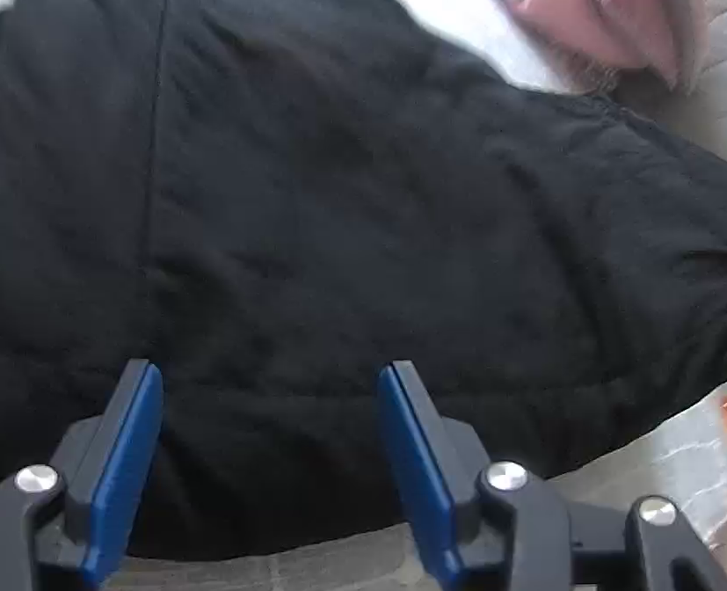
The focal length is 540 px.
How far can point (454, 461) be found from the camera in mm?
86

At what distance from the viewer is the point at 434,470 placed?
8.5 cm

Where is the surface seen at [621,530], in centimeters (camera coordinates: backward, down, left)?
(-7.1, 3.6, -4.1)

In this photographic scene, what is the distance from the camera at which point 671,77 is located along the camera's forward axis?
3.608ft

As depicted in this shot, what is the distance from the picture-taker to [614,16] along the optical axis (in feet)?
3.047

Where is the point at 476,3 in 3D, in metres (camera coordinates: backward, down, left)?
(-0.751, -0.448, -0.195)

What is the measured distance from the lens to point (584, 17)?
3.180 feet

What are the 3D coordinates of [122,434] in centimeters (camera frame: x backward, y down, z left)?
(-8.4, 2.5, 4.0)

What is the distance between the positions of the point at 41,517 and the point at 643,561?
8.4cm

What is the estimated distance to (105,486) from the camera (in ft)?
0.231

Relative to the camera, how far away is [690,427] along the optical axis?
64.1 cm

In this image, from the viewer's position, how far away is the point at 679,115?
123.2 centimetres

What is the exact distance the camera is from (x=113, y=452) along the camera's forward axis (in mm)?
78

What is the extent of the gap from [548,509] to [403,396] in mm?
40
